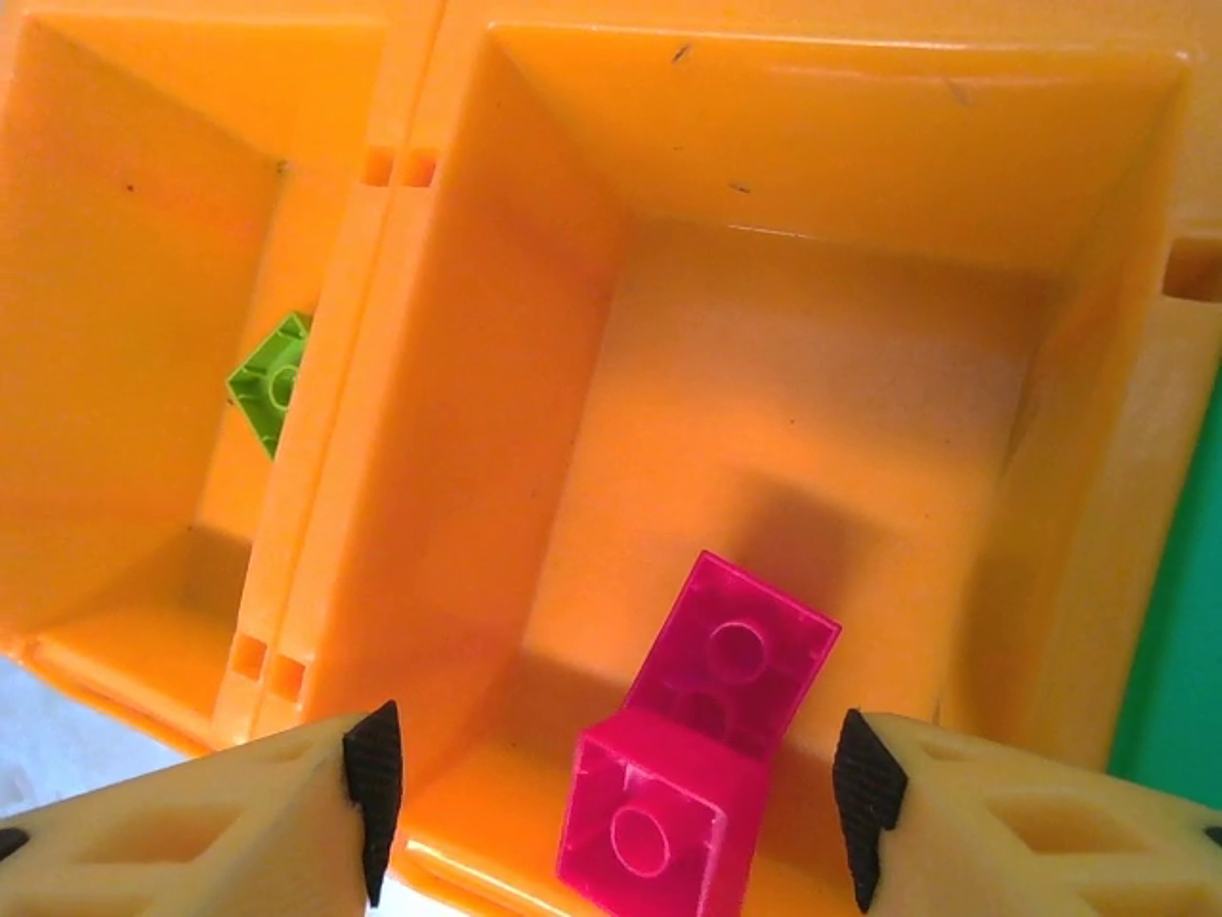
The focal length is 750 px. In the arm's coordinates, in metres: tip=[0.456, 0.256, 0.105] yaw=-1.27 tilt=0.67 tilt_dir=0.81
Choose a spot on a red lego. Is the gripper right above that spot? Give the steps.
Red lego: pixel (716, 736)
Where the gripper would land: (730, 674)
Offset right in the picture ≈ -0.003 m
Offset up in the picture ≈ -0.012 m
Picture right, in the arm's axes = (cos(yaw), sin(yaw)) = (cos(-1.27), sin(-1.27)) = (0.296, -0.955)
Picture up, in the arm's axes = (-sin(yaw), cos(yaw)) = (0.955, 0.296)
Move = offset right · picture right + offset up · picture up = -0.003 · (0.296, -0.955) + (-0.012) · (0.955, 0.296) = (-0.012, -0.001) m
Target = tip + move = (0.456, 0.256) + (-0.012, -0.001) = (0.444, 0.255) m
Length of the move = √((-0.012)² + (-0.001)²) = 0.012 m
Lined up (within 0.02 m)? 0.012 < 0.02, so yes
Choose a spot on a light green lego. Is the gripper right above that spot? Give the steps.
Light green lego: pixel (272, 383)
Where the gripper would land: (730, 674)
Offset right in the picture ≈ -0.131 m
Offset up in the picture ≈ 0.074 m
Picture right, in the arm's axes = (cos(yaw), sin(yaw)) = (cos(-1.27), sin(-1.27)) = (0.296, -0.955)
Picture up, in the arm's axes = (-sin(yaw), cos(yaw)) = (0.955, 0.296)
Move = offset right · picture right + offset up · picture up = -0.131 · (0.296, -0.955) + 0.074 · (0.955, 0.296) = (0.032, 0.147) m
Target = tip + move = (0.456, 0.256) + (0.032, 0.147) = (0.488, 0.403) m
Length of the move = √(0.032² + 0.147²) = 0.150 m
Lined up (within 0.02 m)? 0.150 ≥ 0.02, so no
